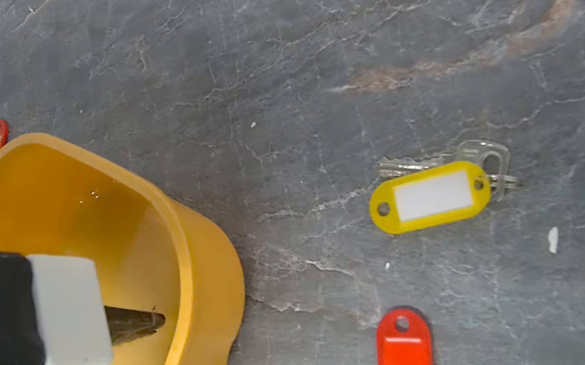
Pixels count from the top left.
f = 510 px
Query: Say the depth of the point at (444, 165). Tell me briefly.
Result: 8.6in, roughly.
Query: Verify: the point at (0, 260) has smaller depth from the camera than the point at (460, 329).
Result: Yes
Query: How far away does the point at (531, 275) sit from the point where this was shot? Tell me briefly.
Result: Around 8.0in.
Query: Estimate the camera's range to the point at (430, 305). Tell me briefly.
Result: Estimated at 8.5in.
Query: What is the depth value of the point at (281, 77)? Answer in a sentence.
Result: I'd estimate 10.4in.
